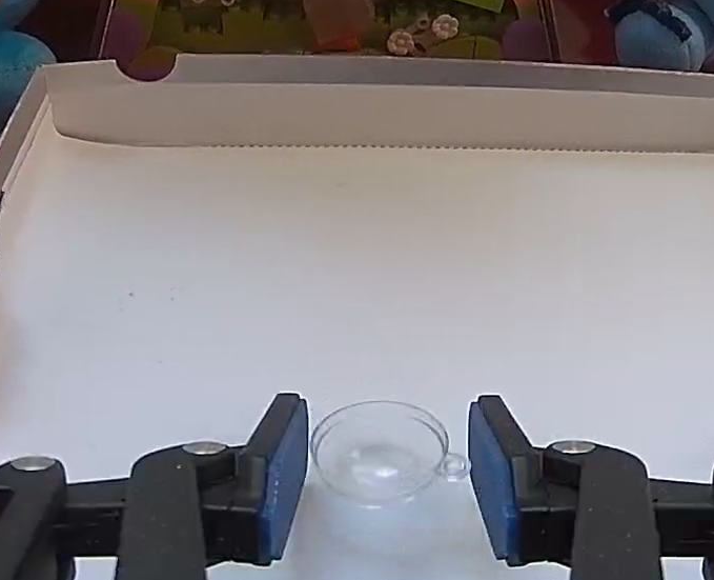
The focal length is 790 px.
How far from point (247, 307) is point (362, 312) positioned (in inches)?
1.25

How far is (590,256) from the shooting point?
0.778 feet

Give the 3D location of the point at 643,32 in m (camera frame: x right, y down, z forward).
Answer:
(0.108, -0.096, 0.270)

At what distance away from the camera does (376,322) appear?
21.7cm

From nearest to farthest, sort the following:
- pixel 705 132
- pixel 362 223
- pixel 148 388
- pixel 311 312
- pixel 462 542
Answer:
1. pixel 462 542
2. pixel 148 388
3. pixel 311 312
4. pixel 362 223
5. pixel 705 132

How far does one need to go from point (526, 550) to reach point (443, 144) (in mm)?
188

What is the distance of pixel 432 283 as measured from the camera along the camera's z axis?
226 mm

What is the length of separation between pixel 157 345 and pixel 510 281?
0.338ft

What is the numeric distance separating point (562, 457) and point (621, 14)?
8.93 inches

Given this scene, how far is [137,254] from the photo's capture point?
22.7 cm

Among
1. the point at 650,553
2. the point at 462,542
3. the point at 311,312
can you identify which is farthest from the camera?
the point at 311,312

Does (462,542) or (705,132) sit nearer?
(462,542)

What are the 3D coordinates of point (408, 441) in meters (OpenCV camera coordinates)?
(0.012, 0.037, 0.191)

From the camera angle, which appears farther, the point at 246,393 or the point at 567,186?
the point at 567,186

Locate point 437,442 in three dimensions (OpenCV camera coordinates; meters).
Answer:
(0.020, 0.038, 0.191)

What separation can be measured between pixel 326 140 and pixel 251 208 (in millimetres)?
40

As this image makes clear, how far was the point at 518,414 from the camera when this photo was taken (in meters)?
0.198

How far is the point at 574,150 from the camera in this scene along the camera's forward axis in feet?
0.890

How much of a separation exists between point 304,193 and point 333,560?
12.3 cm

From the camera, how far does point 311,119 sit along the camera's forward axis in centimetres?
25.9

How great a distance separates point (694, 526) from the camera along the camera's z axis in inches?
3.73

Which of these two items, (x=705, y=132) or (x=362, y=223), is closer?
(x=362, y=223)

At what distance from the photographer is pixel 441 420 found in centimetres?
19.6
